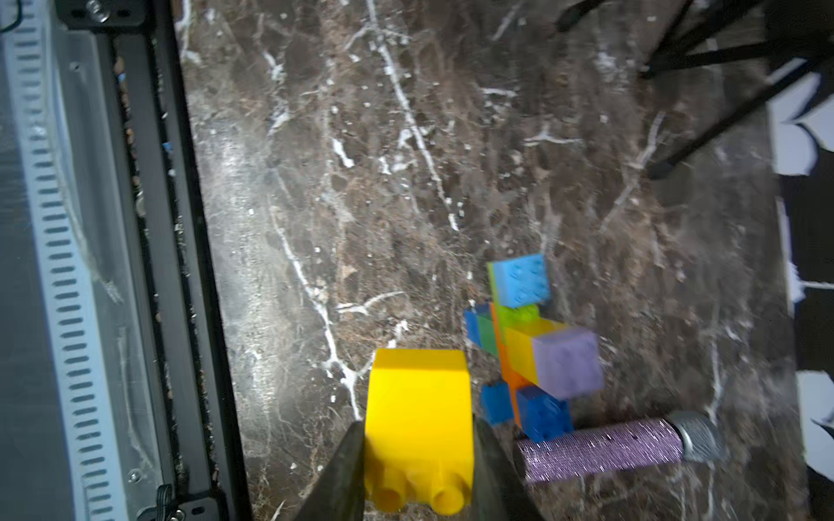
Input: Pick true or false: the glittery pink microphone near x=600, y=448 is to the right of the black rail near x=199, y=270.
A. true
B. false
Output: A.
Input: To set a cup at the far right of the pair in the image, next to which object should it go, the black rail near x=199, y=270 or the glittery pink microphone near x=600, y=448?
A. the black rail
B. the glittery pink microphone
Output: B.
